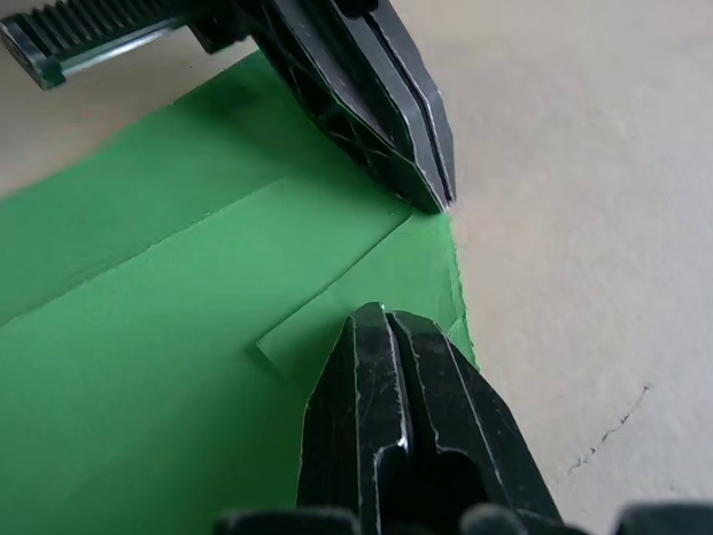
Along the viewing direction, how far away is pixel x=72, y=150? 0.128 meters from the camera.
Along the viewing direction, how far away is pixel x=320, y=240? 0.119 meters from the camera.
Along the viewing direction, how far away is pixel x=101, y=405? 0.094 meters from the camera.
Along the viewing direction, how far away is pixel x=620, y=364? 0.111 meters from the camera.
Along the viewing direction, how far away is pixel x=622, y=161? 0.147 meters from the camera.
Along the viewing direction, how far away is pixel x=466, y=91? 0.157 meters from the camera.
